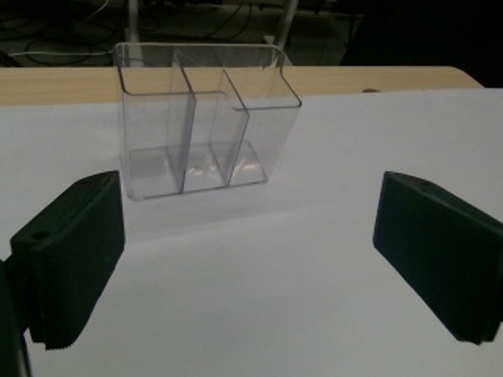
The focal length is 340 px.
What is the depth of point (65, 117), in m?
0.321
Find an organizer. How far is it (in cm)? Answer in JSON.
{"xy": [212, 104], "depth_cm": 23.1}
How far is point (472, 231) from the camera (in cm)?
7.4
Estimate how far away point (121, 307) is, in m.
0.219
